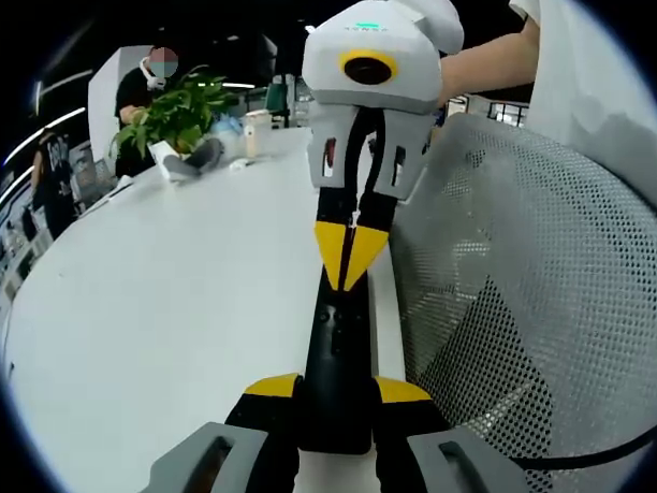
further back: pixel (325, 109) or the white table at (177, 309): white table at (177, 309)
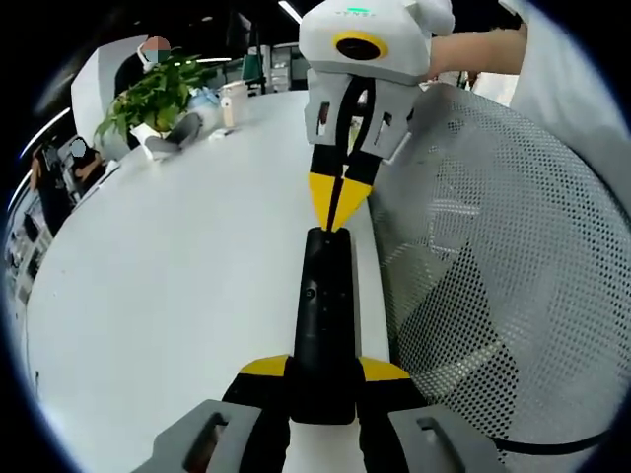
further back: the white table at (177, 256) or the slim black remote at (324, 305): white table
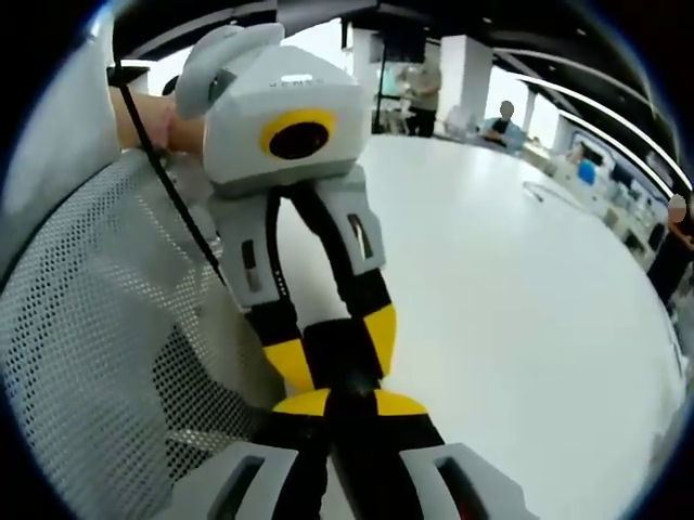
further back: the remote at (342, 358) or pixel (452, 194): pixel (452, 194)
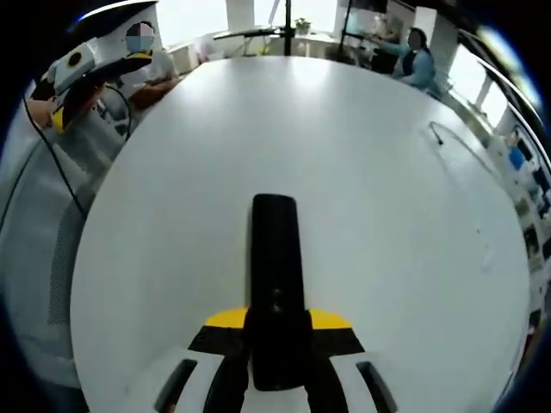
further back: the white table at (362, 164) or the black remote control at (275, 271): white table
